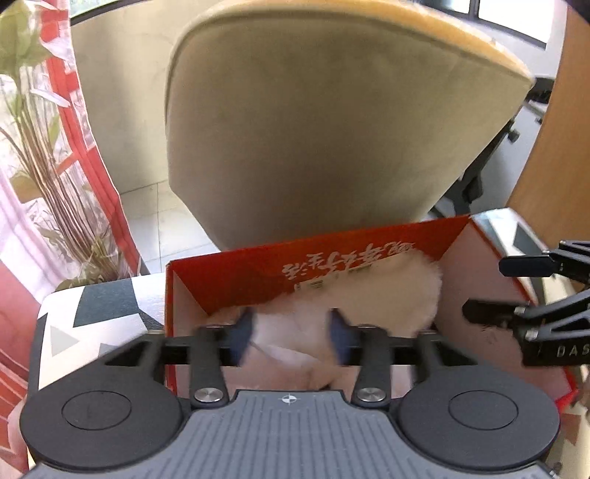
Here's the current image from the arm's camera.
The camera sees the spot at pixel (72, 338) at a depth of 0.272 m.
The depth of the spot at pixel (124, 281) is 0.345 m.
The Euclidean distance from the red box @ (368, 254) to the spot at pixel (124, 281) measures 0.328 m.
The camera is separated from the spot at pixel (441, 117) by 0.210 m.
